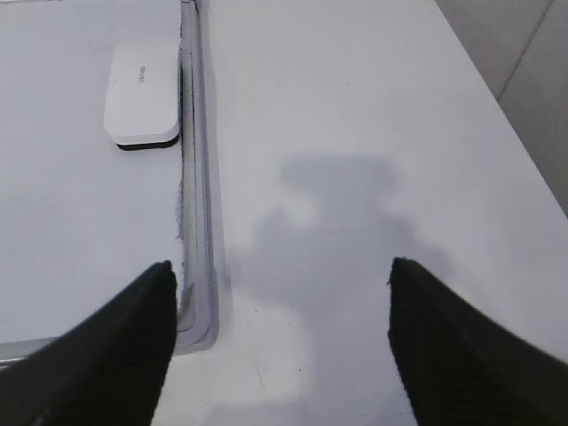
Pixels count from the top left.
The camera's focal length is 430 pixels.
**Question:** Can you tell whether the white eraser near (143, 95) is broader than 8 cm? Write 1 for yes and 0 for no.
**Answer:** 0

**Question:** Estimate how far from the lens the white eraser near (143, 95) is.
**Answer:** 38.3 cm

